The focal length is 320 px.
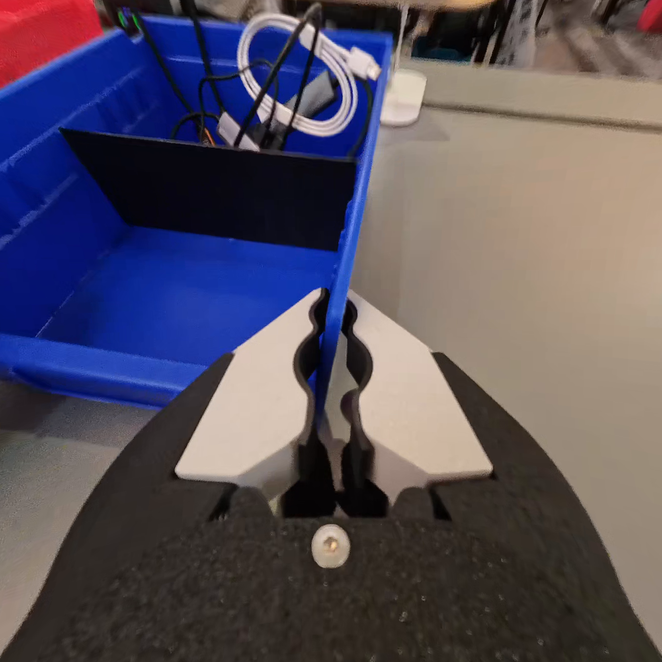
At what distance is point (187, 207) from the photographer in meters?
0.24

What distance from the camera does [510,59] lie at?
173.1cm

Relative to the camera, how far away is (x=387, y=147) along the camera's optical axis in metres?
0.35

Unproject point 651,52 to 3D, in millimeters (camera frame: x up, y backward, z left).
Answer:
(2223, -2462, -2550)

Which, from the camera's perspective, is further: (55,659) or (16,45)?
(16,45)

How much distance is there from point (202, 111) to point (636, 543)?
413 millimetres

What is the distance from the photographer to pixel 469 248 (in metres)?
0.26

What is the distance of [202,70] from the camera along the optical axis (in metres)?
0.28

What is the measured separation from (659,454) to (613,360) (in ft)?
0.19

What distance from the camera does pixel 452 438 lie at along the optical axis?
2.78 inches

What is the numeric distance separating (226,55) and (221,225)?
0.518 feet

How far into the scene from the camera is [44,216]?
205 mm

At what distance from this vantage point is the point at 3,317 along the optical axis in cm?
19.1

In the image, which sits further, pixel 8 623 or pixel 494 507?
pixel 8 623

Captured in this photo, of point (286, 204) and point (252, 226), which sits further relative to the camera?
point (252, 226)

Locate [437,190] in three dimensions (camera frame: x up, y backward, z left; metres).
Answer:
(0.139, -0.309, -0.104)

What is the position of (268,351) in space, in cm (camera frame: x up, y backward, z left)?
(-0.6, -9.6, 1.9)

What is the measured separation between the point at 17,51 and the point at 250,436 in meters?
0.40

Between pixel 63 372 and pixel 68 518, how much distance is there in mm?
76

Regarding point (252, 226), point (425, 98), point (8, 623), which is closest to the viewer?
point (8, 623)

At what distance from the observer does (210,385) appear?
8.5cm

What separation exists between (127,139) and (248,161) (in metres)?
0.08

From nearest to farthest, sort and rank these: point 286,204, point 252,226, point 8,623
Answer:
point 8,623 → point 286,204 → point 252,226
